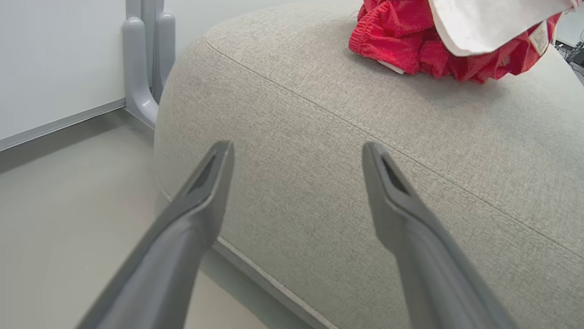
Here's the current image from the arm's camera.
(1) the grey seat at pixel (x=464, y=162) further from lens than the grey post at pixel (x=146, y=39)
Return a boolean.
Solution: False
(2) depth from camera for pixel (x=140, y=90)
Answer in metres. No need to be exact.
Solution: Somewhere near 0.63 m.
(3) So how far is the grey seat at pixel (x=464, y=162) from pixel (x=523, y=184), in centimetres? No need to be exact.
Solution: Approximately 5 cm.
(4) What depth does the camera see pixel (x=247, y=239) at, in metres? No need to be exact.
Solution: The camera is 0.39 m from pixel (x=247, y=239).
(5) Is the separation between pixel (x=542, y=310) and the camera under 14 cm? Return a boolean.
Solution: False
